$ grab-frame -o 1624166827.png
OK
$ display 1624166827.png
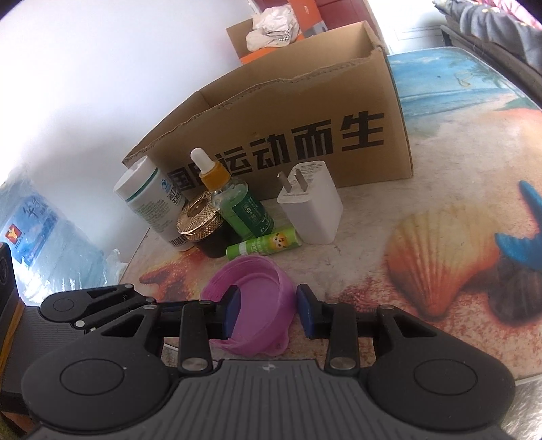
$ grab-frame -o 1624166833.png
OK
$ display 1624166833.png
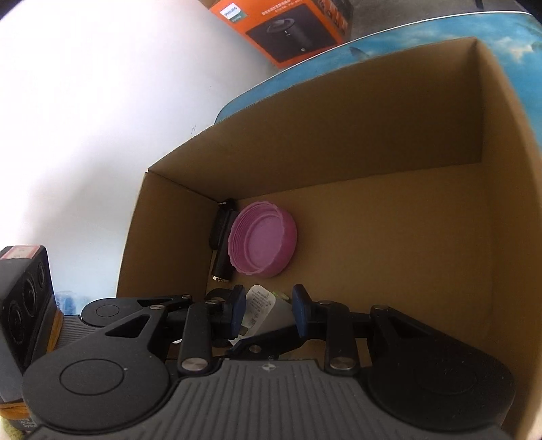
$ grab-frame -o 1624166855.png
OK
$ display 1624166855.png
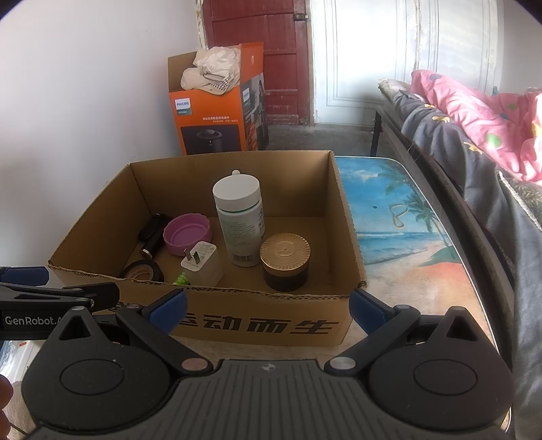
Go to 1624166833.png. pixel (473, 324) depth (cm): 11.0
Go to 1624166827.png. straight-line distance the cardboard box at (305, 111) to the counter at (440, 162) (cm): 12.1
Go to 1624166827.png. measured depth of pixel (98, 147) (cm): 68.5
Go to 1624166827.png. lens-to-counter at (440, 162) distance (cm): 16.9
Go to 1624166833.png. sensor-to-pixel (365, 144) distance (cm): 14.5
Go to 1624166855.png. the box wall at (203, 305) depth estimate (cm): 17.7
